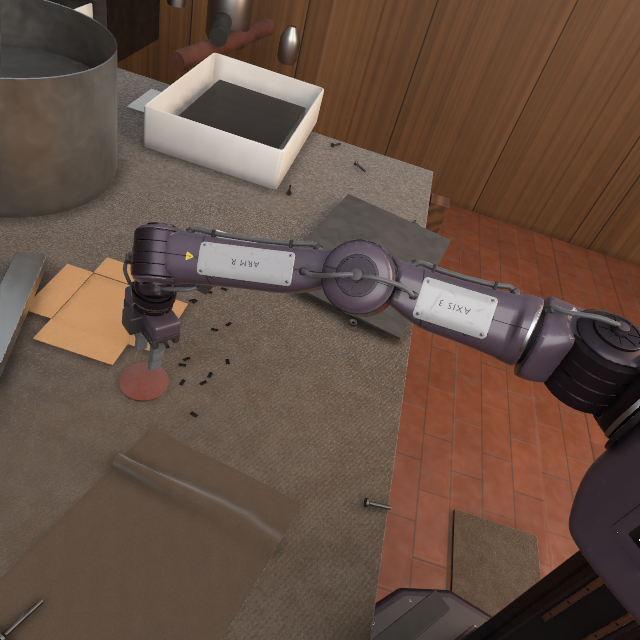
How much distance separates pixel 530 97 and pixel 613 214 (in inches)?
36.05

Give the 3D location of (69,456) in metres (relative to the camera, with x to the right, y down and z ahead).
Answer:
(-0.409, 0.223, 0.887)

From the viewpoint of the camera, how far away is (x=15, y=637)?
69.8 centimetres

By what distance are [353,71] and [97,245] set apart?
7.646 feet

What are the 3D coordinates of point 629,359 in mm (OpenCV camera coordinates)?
(339, 43, 595)

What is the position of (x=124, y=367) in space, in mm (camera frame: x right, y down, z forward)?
(-374, 91, 1038)

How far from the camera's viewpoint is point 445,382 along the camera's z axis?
7.636ft

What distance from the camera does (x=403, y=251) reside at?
4.925 feet

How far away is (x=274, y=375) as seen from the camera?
111.1 cm

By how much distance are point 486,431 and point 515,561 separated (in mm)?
527

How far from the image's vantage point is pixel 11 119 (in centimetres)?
110.8

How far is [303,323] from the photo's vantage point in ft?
4.070

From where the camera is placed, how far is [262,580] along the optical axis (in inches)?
32.26

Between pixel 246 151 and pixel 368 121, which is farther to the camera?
pixel 368 121

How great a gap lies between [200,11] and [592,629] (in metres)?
3.330

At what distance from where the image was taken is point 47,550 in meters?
0.779

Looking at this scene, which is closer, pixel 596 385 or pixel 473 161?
pixel 596 385

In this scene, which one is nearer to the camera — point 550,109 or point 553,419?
point 553,419

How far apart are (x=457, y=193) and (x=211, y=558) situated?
3044 mm

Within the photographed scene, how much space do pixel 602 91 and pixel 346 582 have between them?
300.1 cm

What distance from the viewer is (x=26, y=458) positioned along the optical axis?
868mm

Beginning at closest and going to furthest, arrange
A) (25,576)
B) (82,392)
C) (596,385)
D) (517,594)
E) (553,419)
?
(596,385) → (25,576) → (82,392) → (517,594) → (553,419)

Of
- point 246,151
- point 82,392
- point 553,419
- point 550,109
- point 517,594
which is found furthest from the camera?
point 550,109
